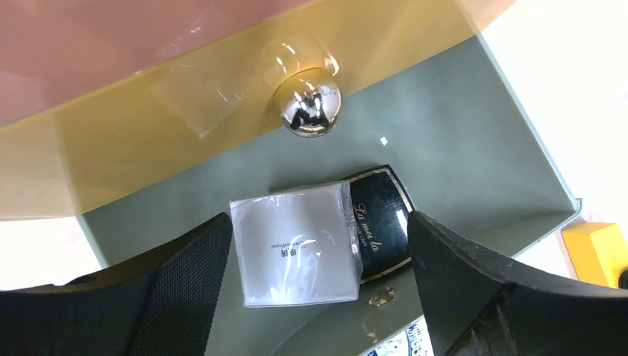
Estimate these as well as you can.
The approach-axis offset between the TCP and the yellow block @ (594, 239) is 3.4cm.
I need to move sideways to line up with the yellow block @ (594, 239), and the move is 20.0cm to the right.
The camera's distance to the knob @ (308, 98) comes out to 10.0cm.
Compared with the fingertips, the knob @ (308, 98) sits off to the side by 0.3cm to the left.
